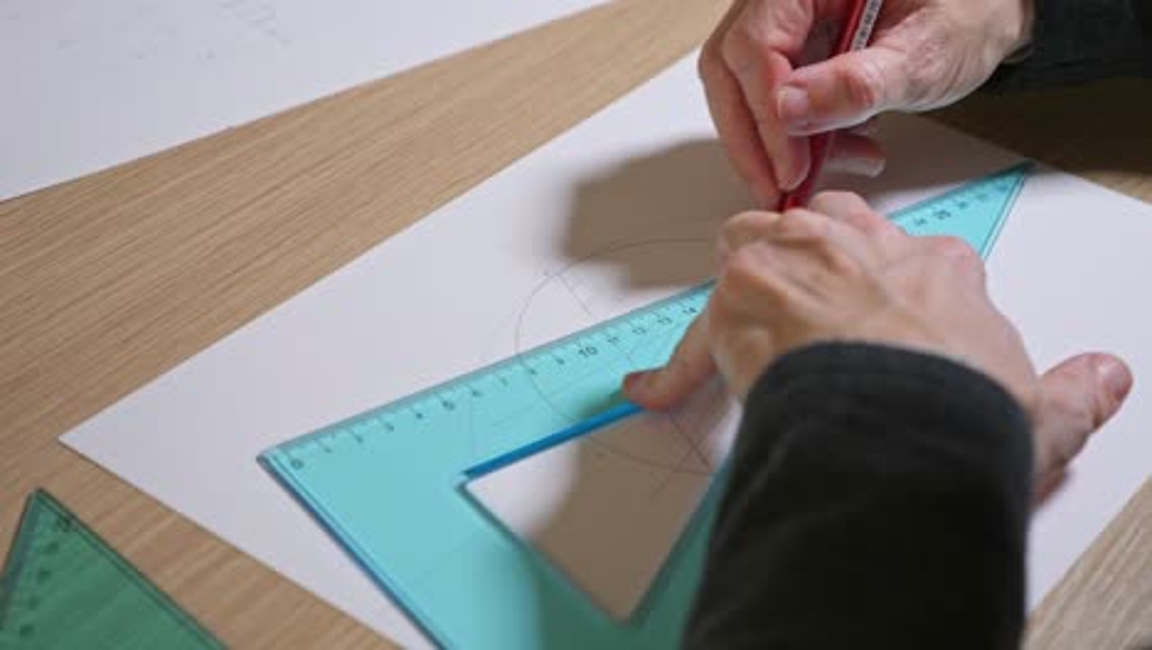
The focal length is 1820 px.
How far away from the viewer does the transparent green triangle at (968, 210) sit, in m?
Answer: 0.724 m.
